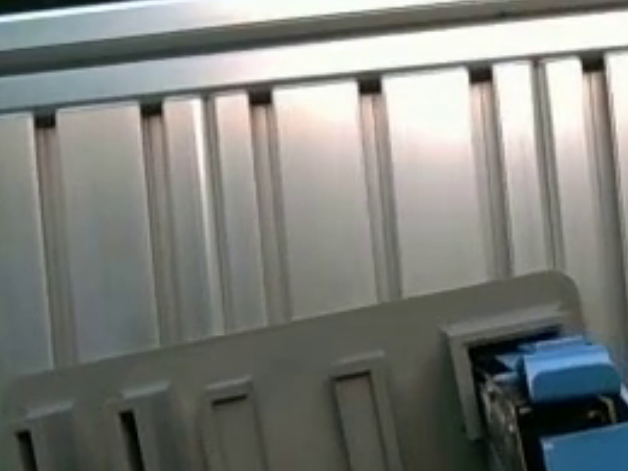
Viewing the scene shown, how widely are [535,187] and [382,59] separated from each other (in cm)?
7.0

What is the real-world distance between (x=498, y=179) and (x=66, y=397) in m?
0.17

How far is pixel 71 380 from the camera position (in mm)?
343

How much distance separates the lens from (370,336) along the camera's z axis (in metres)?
0.33

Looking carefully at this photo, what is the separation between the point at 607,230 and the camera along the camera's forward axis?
331 mm

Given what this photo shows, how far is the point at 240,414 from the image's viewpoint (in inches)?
12.86

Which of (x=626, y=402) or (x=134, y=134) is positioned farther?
(x=134, y=134)

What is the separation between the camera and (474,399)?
28.8 cm

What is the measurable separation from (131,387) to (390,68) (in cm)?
14.4

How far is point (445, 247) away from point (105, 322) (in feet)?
0.41

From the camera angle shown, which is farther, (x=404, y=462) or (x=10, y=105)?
(x=10, y=105)

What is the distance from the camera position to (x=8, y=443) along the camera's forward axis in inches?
12.74

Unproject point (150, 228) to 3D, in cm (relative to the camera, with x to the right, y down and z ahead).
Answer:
(-5.8, -0.2, 35.3)

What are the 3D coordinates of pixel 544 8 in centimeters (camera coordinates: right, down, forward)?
(8.3, -8.1, 34.2)

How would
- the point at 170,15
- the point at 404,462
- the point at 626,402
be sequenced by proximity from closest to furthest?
the point at 626,402, the point at 404,462, the point at 170,15

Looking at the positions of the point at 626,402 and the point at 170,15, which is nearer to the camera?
the point at 626,402

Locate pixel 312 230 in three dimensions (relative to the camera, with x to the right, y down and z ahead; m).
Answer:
(0.000, -0.001, 0.344)

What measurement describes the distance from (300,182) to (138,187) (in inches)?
2.31

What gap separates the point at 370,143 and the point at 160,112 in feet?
0.26

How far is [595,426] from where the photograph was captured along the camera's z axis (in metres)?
0.18

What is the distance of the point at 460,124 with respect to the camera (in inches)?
13.36

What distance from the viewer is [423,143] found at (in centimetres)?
34.1

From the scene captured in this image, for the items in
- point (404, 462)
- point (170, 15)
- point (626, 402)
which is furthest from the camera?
point (170, 15)
